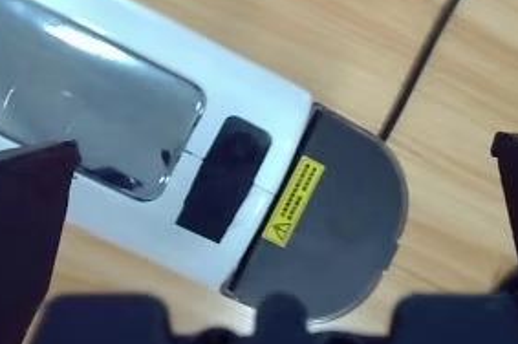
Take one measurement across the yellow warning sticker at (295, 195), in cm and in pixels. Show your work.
True span ≈ 4.5 cm
Edge pixels: (272, 242), (314, 159)
Span in the image = √((314 − 272)² + (242 − 159)²) = 93 px
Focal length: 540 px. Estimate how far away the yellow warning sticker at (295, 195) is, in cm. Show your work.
Distance = focal length × true span ÷ span in the image = 540 × 4.5 ÷ 93 = 26.1 cm
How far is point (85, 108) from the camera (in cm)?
20.2
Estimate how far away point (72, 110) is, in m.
0.201
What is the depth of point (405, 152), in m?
0.445
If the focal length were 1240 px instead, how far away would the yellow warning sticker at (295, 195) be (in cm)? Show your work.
Distance = focal length × true span ÷ span in the image = 1240 × 4.5 ÷ 93 = 60.0 cm
